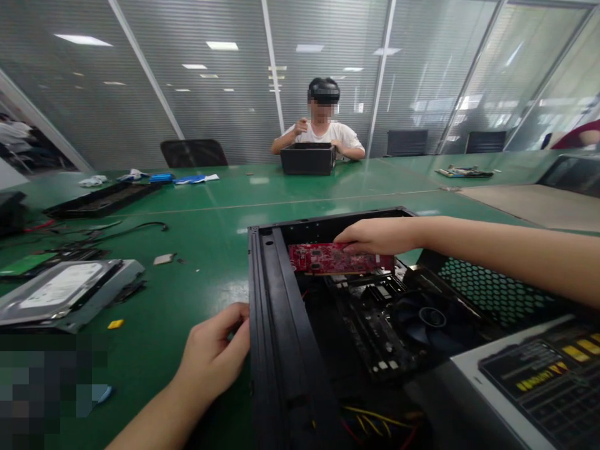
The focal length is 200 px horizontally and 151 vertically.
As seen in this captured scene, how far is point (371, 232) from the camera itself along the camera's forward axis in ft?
0.81

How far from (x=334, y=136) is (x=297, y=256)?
1412 millimetres

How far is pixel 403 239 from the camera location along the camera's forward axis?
0.22m

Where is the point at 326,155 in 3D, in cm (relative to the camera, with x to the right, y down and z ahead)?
(14.3, -49.5, 105.7)

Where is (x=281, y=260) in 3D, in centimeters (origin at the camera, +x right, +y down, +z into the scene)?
(-2.2, 5.6, 23.2)

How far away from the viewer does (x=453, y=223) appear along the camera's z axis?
0.656ft

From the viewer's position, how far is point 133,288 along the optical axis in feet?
1.35

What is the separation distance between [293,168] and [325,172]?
173mm

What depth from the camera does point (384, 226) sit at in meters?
0.24

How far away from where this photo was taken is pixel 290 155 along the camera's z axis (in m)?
1.06

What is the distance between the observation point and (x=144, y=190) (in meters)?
0.97

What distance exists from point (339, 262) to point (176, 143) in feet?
7.63

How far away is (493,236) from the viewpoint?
16.9 centimetres

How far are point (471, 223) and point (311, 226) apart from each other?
0.715 ft

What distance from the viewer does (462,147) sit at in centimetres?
310.0

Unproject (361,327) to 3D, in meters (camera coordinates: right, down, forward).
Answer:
(0.089, 0.198, 0.268)
